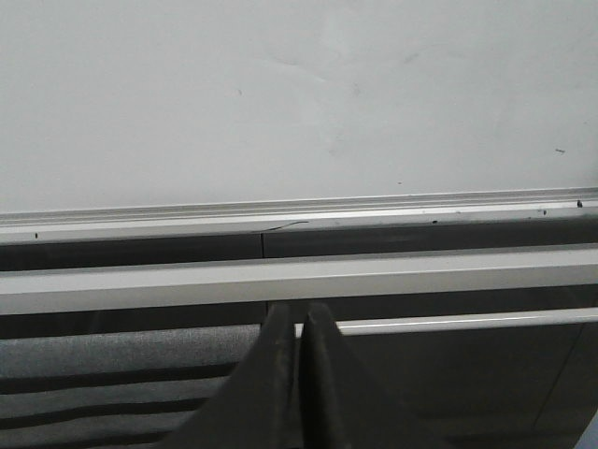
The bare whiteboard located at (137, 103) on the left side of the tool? yep
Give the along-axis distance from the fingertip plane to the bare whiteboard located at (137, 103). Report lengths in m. about 0.124 metres
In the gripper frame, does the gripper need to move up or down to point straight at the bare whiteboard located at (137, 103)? up
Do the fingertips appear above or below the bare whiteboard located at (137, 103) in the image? below
